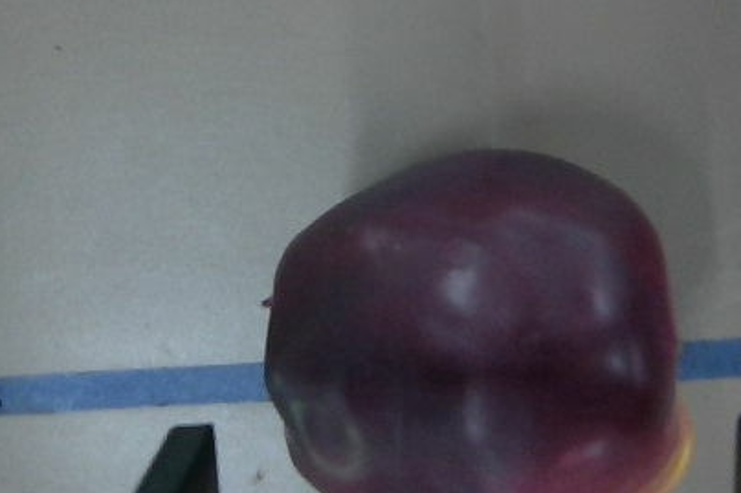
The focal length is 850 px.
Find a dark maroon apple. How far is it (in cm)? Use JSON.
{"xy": [470, 347], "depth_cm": 14.9}
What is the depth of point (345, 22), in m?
0.212
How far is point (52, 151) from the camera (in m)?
0.217
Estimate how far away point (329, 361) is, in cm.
15.6
